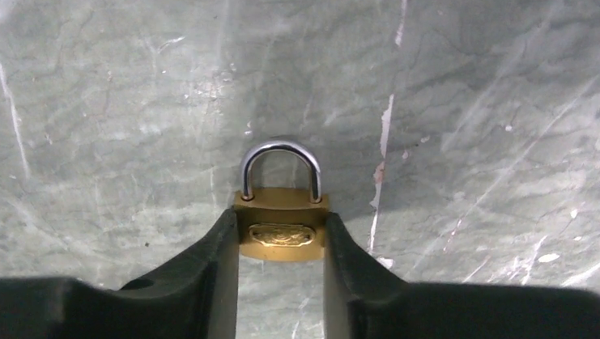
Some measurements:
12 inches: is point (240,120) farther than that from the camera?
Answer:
No.
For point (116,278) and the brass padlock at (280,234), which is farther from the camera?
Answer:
Point (116,278).
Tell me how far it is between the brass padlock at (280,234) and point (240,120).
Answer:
1.7 inches.
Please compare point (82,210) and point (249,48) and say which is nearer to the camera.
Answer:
Point (249,48).
